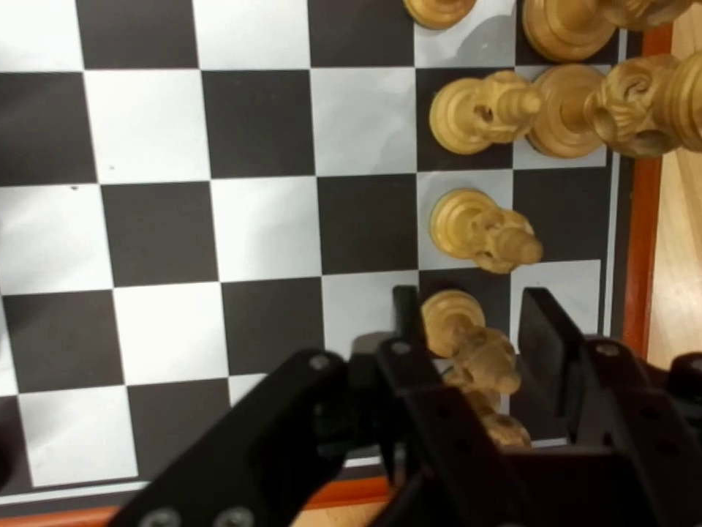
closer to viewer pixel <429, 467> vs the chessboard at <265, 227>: Pixel <429, 467>
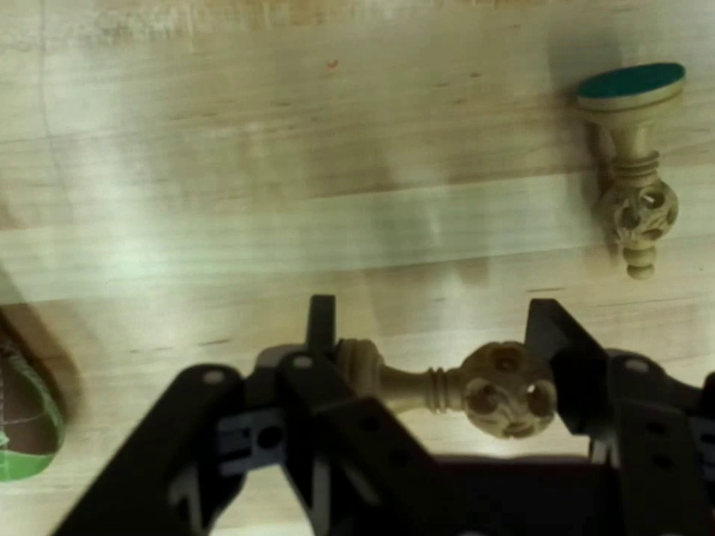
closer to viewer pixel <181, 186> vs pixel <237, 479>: Pixel <237, 479>
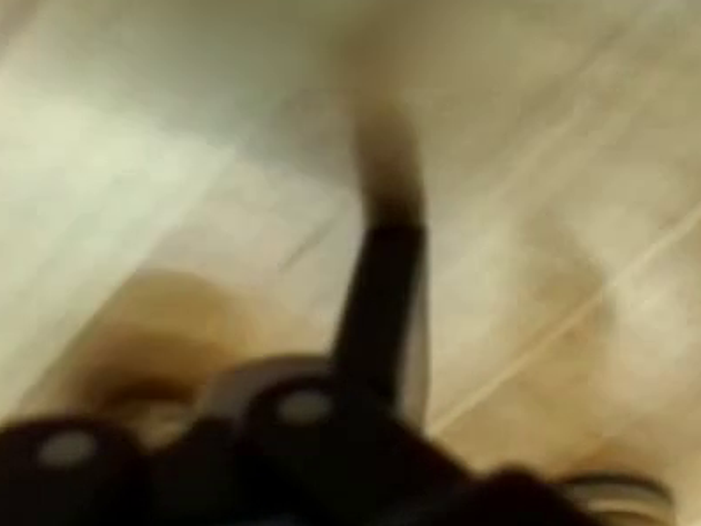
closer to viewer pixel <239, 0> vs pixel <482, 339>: Pixel <239, 0>
